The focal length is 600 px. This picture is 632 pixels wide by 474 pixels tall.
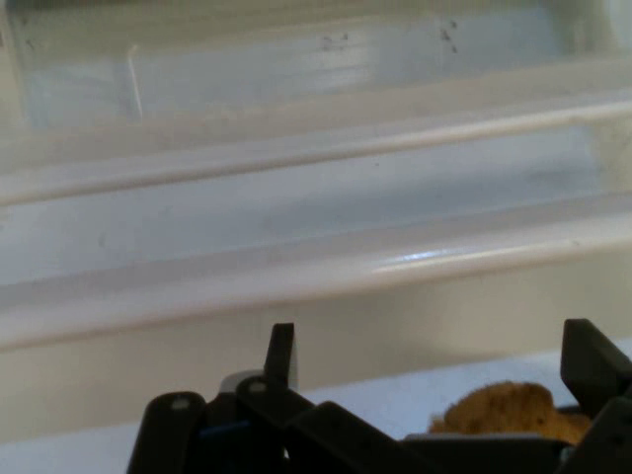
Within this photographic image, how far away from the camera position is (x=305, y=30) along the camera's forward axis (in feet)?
1.277

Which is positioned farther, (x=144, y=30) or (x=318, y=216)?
(x=144, y=30)

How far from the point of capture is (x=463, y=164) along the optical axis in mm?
347

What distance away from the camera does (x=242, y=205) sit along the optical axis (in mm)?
336

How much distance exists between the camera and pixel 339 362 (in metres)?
0.296

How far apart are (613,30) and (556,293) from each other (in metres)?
0.191

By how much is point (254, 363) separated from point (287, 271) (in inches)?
4.47

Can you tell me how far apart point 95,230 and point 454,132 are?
0.724 ft

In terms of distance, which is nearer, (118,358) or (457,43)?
(118,358)

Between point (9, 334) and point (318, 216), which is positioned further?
point (318, 216)

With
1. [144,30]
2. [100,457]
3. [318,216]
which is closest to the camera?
[100,457]

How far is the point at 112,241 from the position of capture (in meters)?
0.327

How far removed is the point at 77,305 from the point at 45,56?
0.249m

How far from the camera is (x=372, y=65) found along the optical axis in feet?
1.240

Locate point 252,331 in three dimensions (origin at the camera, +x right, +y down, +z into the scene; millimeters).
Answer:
(-33, 48, 303)

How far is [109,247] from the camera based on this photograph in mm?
325

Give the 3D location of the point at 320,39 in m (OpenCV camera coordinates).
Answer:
(0.002, -0.127, 0.387)

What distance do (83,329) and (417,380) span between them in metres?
0.164

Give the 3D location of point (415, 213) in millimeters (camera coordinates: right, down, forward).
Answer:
(55, -13, 333)

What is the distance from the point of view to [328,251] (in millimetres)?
202

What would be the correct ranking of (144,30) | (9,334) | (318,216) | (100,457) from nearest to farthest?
(9,334)
(100,457)
(318,216)
(144,30)

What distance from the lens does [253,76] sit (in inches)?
14.73

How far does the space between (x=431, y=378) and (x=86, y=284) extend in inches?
6.70
